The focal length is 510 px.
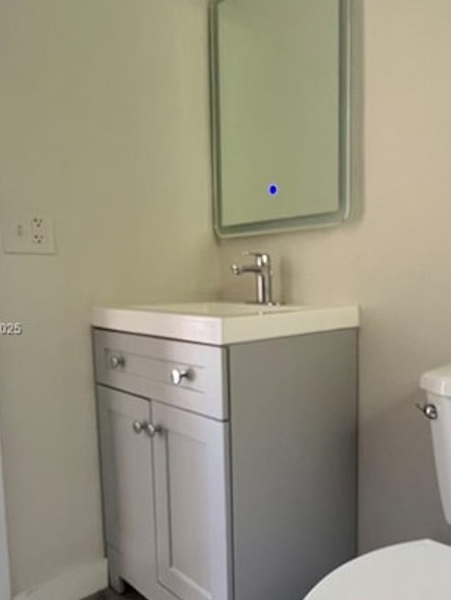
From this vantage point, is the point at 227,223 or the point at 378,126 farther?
the point at 227,223

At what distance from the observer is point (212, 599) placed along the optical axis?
1112 mm

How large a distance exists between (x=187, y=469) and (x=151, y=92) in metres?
1.09

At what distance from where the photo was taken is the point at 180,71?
5.43ft

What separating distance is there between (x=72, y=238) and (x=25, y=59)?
1.45ft

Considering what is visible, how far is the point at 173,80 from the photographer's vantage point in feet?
5.39

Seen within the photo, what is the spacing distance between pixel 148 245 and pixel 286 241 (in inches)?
16.4

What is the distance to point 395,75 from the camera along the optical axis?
1209 mm

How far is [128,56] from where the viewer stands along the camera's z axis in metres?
1.56

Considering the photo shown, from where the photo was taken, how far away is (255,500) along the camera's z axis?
1.09 m

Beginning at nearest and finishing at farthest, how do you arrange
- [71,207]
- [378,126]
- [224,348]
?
[224,348], [378,126], [71,207]

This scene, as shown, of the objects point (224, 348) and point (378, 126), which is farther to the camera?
point (378, 126)

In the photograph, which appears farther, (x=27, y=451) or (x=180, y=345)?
(x=27, y=451)

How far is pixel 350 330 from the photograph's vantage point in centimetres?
128

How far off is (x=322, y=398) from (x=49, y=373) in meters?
0.73

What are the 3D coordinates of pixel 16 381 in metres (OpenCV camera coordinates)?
(-0.52, 0.21, 1.39)

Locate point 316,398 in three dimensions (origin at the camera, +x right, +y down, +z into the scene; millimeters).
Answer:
(225, 240, 1207)

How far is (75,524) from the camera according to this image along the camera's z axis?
4.87 ft

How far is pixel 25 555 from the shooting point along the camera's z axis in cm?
141

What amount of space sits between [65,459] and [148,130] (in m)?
0.97

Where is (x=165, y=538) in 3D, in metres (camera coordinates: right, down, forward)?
(-0.14, 0.59, 1.26)

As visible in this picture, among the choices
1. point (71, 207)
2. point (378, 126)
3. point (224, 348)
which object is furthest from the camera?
point (71, 207)

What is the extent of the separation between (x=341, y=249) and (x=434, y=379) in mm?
527
